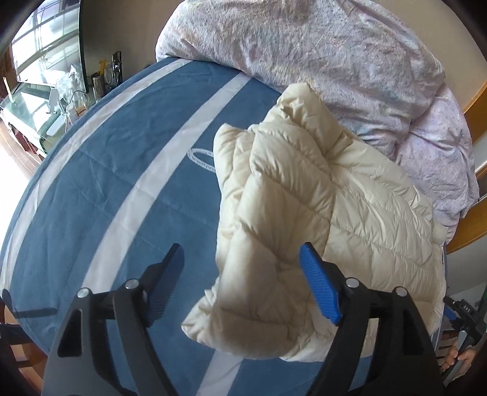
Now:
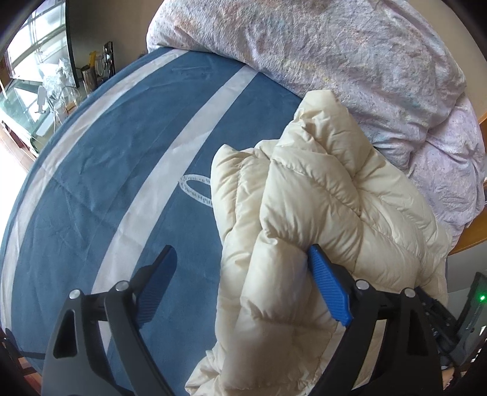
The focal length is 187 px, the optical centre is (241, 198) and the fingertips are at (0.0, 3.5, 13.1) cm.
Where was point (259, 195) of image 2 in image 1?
[250, 151]
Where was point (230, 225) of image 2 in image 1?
[228, 173]
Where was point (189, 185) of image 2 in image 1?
[195, 156]
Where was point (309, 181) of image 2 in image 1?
[285, 141]
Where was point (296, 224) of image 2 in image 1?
[277, 166]
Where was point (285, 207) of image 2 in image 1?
[267, 154]
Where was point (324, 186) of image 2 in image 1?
[298, 148]
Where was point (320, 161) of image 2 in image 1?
[294, 130]
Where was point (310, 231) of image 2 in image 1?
[289, 174]
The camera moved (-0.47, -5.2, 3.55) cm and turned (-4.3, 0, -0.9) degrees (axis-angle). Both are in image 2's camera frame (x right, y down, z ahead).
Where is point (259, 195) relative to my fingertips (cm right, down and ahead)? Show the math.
Same point in image 1: (250, 151)
Lens distortion: small
With the camera's turn undone = (250, 151) rotated by (4.3, 0, 0.9) degrees = (251, 136)
Parallax in y = 136 - 195 = -59 px
Pixels from centre = 136 - 198 = -62 px
Depth = (focal length * move down - pixels from centre * move ahead) / parallax = (187 * (-5.2) - (-62) * 3.55) / (-59) = (-972.4 - (-220.1)) / (-59) = -752.3 / (-59) = 12.8 cm
Right of the camera = (x - centre x) * depth / focal length = (259 - 241) * 12.8 / 187 = 1.2 cm
Down from the camera = (y - centre y) * depth / focal length = (195 - 198) * 12.8 / 187 = -0.2 cm
From the fingertips = (right, down, depth) - fingertips = (1.2, -0.2, 12.8) - (0.0, 3.5, 13.1) = (1.2, -3.7, -0.3) cm
Between the fingers? no
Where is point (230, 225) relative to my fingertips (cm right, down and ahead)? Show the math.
Same point in image 1: (228, 173)
Lens distortion: small
With the camera's turn undone = (228, 173) rotated by (4.3, 0, 0.9) degrees = (228, 158)
Parallax in y = 158 - 225 = -67 px
Pixels from centre = 158 - 198 = -40 px
Depth = (focal length * move down - pixels from centre * move ahead) / parallax = (187 * (-5.2) - (-40) * 3.55) / (-67) = (-972.4 - (-142)) / (-67) = -830.4 / (-67) = 12.4 cm
Right of the camera = (x - centre x) * depth / focal length = (230 - 241) * 12.4 / 187 = -0.7 cm
Down from the camera = (y - centre y) * depth / focal length = (225 - 198) * 12.4 / 187 = 1.8 cm
From the fingertips = (right, down, depth) - fingertips = (-0.7, 1.8, 12.4) - (0.0, 3.5, 13.1) = (-0.7, -1.7, -0.7) cm
Between the fingers? maybe
